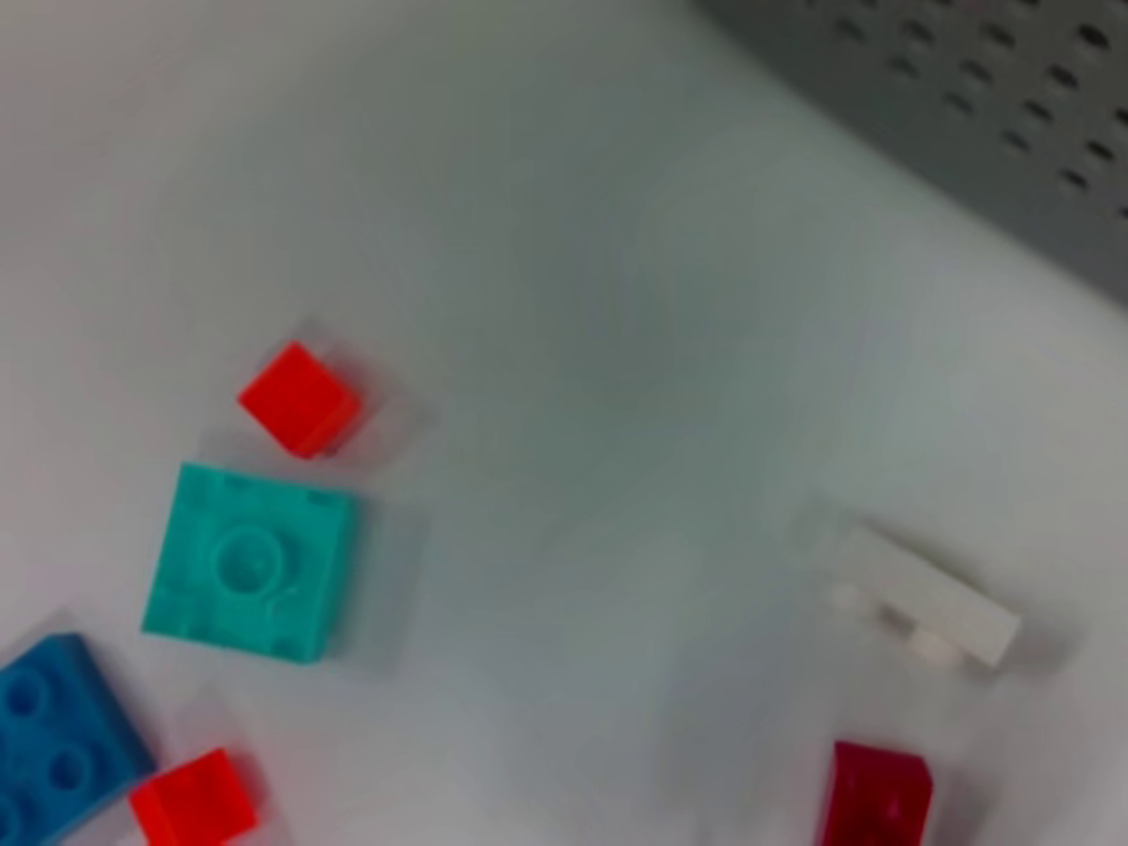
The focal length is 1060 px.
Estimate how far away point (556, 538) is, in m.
0.199
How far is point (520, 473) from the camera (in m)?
0.201
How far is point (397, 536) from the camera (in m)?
0.202
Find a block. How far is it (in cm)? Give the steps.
Pixel: (876, 795)
Opposite edges: (826, 791), (930, 810)
Size in pixels = √((930 - 826)² + (810 - 791)²) = 106 px
Actual size ≈ 1.7 cm
Depth = focal length × actual size / size in pixels = 1060 × 1.7 / 106 = 17.0 cm
